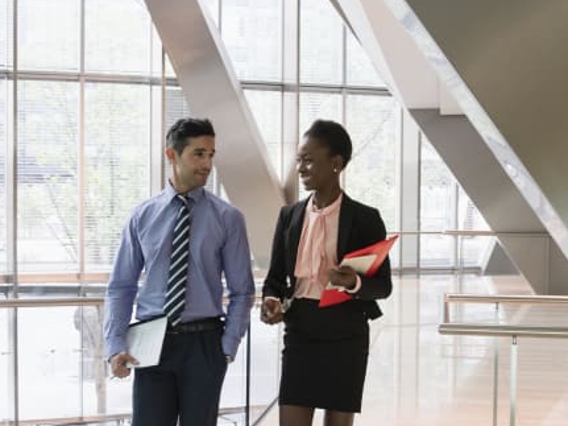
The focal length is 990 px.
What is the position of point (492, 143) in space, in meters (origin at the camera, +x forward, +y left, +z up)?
(3.94, -0.79, 0.27)

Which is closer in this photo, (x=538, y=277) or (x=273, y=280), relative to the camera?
(x=273, y=280)

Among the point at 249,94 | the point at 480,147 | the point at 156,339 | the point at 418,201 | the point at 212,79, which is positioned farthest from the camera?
the point at 418,201

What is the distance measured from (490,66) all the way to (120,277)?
5.05ft

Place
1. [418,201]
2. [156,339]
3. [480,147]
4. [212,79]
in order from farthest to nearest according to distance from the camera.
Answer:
[418,201] → [480,147] → [212,79] → [156,339]

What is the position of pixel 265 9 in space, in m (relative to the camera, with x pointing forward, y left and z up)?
(18.51, 0.36, 3.72)

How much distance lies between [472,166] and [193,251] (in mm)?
11160

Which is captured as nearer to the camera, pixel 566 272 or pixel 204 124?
pixel 204 124

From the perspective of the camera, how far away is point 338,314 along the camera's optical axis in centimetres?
342

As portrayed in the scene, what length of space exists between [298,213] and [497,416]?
2.39 metres

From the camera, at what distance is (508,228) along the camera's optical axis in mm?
14835

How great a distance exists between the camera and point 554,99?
363 cm

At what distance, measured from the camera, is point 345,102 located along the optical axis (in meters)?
20.6

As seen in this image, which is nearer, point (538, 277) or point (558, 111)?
point (558, 111)

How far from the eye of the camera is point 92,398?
6.87 meters

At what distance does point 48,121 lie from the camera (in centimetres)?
1556

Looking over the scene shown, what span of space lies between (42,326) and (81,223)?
32.2 feet

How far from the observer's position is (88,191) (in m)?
15.8

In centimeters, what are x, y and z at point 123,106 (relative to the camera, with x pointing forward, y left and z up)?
(1614, 264, 175)

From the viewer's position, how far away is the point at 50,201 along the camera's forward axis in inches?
607

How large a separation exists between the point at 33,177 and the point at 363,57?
8.16m

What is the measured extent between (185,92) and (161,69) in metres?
4.58

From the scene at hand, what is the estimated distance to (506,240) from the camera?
1500 centimetres
